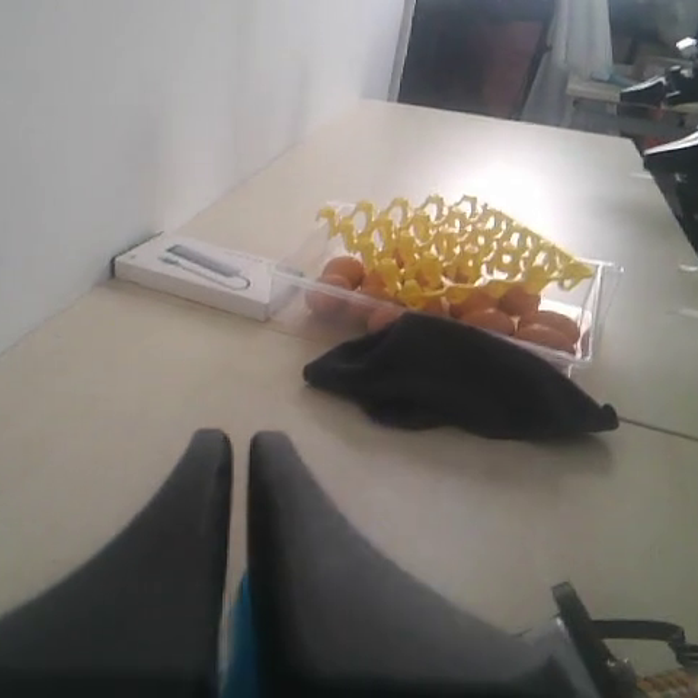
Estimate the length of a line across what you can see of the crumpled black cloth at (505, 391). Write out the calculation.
True span ~ 25.7 cm
Edges: (328, 352), (617, 417)
Apparent span = sqrt((617 - 328)**2 + (417 - 352)**2) = 296 px
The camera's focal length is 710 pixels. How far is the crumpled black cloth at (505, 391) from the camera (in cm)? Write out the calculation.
Distance from the camera = focal length * true span / apparent span = 710 * 25.7 / 296 = 61.6 cm
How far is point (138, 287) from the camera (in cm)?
79.0
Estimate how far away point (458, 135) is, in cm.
182.1
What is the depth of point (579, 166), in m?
1.640
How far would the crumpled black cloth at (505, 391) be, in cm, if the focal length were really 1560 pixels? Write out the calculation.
Distance from the camera = focal length * true span / apparent span = 1560 * 25.7 / 296 = 135.4 cm
